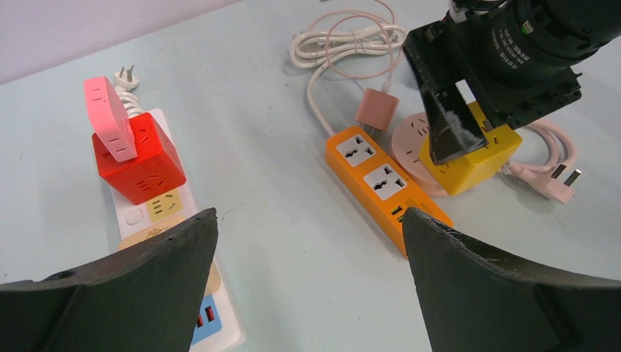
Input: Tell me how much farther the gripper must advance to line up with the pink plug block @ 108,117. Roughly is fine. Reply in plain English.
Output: Moving straight along its axis, the tool tip reaches the level of the pink plug block @ 108,117 after 110 mm.
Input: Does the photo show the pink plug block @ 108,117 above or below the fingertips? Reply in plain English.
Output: In the photo, the pink plug block @ 108,117 is above the fingertips.
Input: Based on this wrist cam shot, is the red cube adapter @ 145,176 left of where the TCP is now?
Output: yes
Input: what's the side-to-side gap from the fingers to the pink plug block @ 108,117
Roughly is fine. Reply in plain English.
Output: To be in line with the pink plug block @ 108,117, the fingertips should slide 157 mm to the left.
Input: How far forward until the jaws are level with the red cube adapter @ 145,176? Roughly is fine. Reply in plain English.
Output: Along the tool axis, the red cube adapter @ 145,176 sits beyond the tool tip by 113 mm.
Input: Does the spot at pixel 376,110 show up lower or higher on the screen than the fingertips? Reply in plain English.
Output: In the 2D image, the spot at pixel 376,110 appears higher than the fingertips.
